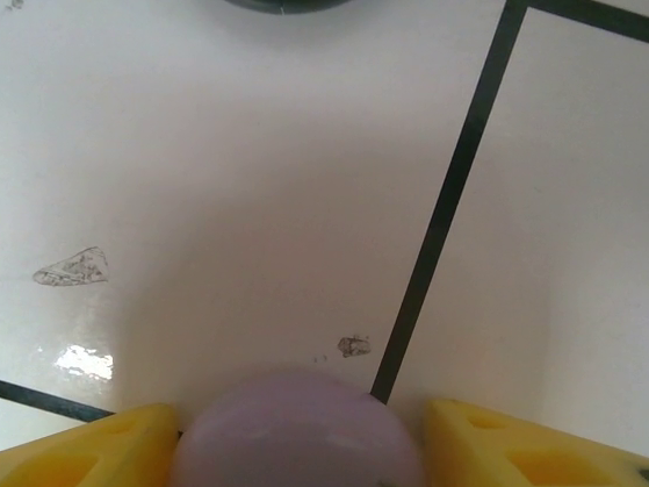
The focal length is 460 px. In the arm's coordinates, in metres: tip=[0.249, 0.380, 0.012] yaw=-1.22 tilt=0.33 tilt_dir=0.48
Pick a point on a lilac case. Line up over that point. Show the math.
Lilac case: at (297, 466)
Spot straight below the gripper: (298, 425)
Gap right in the image ≈ 0.001 m
Gap up in the image ≈ 0.003 m
Image right, in the arm's axes = (cos(yaw), sin(yaw)) = (cos(-1.22), sin(-1.22)) = (0.344, -0.939)
Image up, in the arm's axes = (-sin(yaw), cos(yaw)) = (0.939, 0.344)
Move = gap right × image right + gap up × image up = 0.001 × (0.344, -0.939) + 0.003 × (0.939, 0.344) = (0.003, 0.000) m
Target = tip + move = (0.249, 0.380) + (0.003, 0.000) = (0.252, 0.380) m
Distance to move = √(0.003² + 0.000²) = 0.003 m
Lined up before moving (within 0.02 m)? 0.003 < 0.02, so yes
